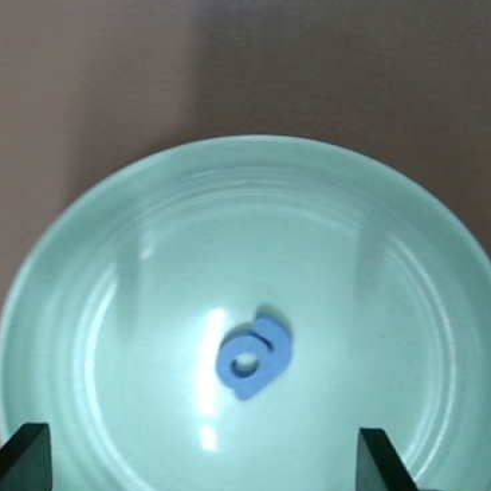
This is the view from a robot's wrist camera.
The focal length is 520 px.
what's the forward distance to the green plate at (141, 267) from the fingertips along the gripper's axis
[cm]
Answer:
About 4.7 cm along the axis.
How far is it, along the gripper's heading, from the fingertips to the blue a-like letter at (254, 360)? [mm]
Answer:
About 52 mm.
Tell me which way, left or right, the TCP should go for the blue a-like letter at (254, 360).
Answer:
Right, no doubt.
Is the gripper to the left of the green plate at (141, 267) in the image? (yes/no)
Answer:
no
